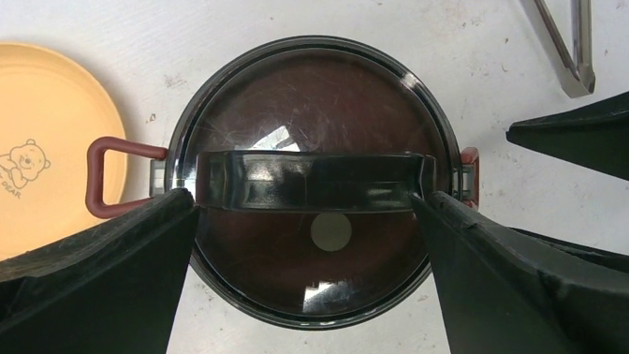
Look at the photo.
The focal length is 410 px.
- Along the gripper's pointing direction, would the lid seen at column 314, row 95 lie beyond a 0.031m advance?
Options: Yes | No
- Yes
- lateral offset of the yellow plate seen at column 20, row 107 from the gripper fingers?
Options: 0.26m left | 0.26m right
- 0.26m left
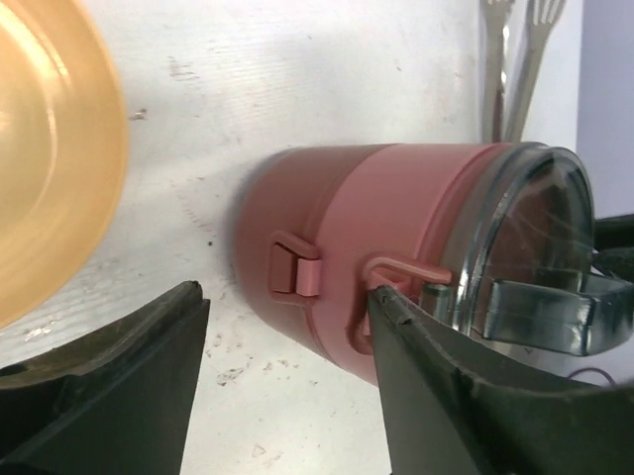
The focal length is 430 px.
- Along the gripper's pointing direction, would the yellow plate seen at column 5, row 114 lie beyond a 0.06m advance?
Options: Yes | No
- Yes
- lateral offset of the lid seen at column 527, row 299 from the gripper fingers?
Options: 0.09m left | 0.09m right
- 0.09m right
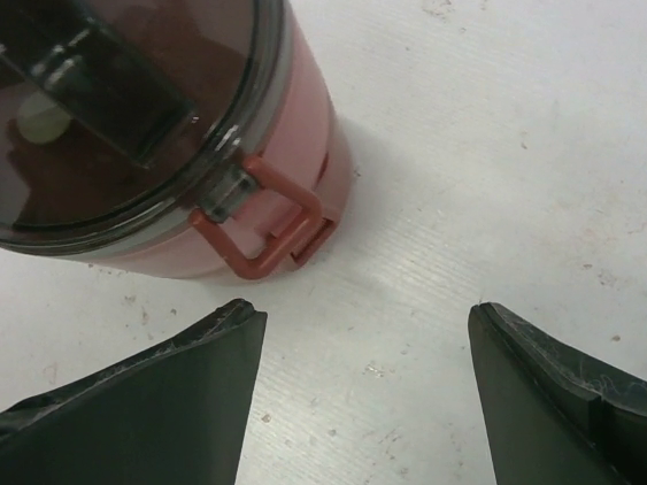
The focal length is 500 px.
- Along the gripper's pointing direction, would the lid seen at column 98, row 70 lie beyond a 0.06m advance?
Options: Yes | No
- No
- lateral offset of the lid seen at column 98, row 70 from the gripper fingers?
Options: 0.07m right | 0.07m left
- 0.07m left
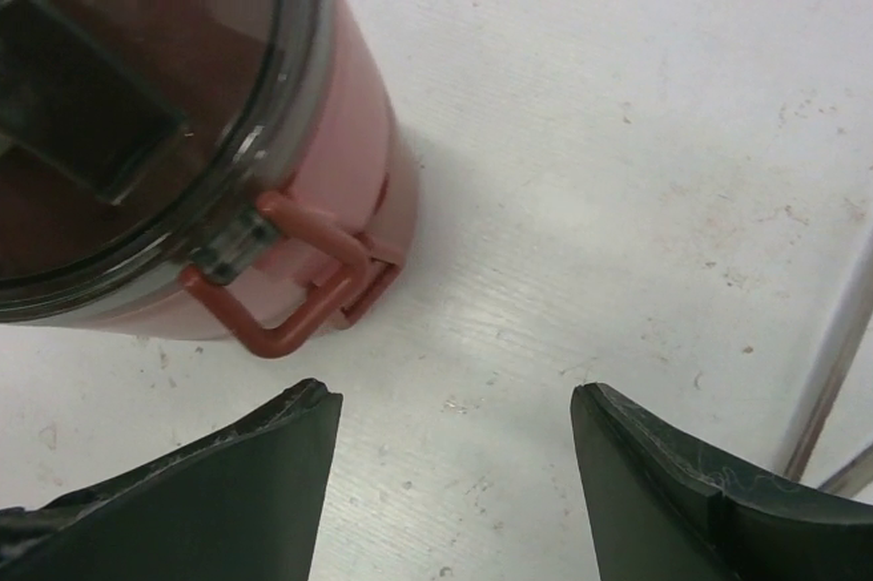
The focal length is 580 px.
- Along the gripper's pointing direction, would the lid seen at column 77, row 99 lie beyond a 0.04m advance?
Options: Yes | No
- No
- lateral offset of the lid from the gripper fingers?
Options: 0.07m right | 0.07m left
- 0.07m left
